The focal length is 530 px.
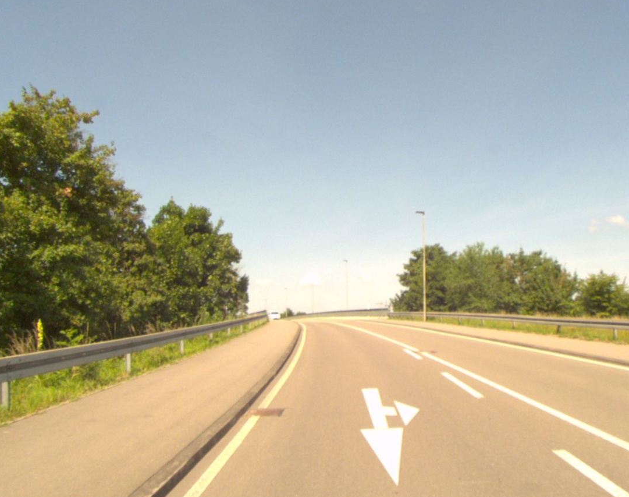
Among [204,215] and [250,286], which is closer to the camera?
[204,215]

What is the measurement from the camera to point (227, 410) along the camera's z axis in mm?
7858

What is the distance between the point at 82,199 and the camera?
564 inches

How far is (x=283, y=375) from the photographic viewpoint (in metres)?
12.3

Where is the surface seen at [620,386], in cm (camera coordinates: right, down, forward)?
(572, 256, 922)

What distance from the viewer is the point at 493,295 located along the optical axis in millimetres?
36851

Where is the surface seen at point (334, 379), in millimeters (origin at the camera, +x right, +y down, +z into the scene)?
(471, 2835, 11121)

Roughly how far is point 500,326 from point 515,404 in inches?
776

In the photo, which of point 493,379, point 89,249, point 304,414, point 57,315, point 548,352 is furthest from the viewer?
point 548,352

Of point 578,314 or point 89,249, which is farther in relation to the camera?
point 578,314

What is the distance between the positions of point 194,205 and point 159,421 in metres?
34.6

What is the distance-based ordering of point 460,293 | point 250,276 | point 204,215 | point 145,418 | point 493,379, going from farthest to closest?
point 250,276
point 204,215
point 460,293
point 493,379
point 145,418

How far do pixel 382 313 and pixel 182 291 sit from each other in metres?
32.9

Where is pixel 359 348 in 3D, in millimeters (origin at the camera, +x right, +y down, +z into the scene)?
(1762, 3754, 19356)

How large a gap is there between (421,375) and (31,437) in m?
7.89

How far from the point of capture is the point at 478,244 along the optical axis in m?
38.5

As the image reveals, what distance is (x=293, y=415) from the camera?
25.7 ft

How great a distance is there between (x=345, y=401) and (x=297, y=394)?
123 centimetres

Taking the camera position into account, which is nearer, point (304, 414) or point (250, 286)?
point (304, 414)

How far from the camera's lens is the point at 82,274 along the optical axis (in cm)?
1313

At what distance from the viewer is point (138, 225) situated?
21242mm

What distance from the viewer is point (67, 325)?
1269cm

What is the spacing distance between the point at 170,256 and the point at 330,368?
14.9 meters
